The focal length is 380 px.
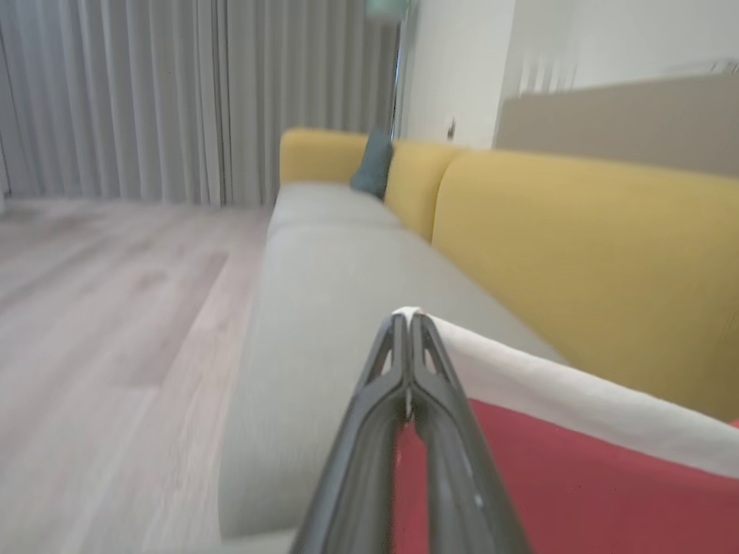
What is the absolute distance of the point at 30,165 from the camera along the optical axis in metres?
3.10

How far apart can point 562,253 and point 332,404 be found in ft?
1.79

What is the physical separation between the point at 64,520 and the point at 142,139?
319.3 centimetres

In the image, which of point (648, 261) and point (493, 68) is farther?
point (493, 68)

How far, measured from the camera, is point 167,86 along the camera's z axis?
307.6 centimetres

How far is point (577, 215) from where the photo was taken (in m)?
0.70

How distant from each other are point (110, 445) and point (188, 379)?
261 mm

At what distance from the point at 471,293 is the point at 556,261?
210 mm

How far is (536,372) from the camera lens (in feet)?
0.38

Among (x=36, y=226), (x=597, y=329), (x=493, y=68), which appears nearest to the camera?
(x=597, y=329)

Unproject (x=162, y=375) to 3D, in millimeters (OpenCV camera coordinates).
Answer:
(-579, 279, 1089)

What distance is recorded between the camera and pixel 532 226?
84.0cm

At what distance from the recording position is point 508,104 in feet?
5.07

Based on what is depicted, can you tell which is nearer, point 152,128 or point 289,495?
point 289,495

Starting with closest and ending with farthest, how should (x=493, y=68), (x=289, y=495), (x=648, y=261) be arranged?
(x=289, y=495)
(x=648, y=261)
(x=493, y=68)

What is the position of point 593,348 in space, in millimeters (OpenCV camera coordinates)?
(400, 127, 630)

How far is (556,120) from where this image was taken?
4.071 feet

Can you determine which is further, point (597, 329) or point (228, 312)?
point (228, 312)

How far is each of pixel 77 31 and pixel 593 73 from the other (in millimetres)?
3473

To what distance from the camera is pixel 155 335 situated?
4.256ft

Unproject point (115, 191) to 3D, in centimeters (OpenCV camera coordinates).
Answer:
(-208.1, -69.9, 328.1)

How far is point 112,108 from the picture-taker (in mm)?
3065

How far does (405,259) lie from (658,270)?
2.110 feet
